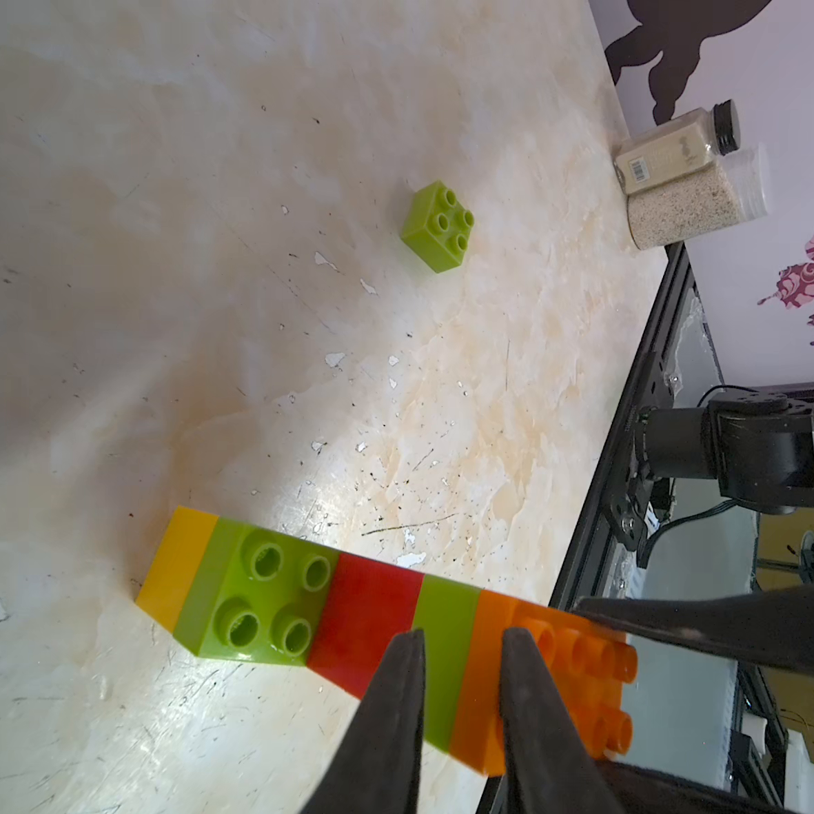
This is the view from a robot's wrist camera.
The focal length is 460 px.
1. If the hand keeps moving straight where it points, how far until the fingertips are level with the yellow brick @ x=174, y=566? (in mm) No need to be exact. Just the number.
46
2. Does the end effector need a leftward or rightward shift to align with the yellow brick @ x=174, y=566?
left
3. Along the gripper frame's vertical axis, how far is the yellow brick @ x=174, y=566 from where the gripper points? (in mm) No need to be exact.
down: 23
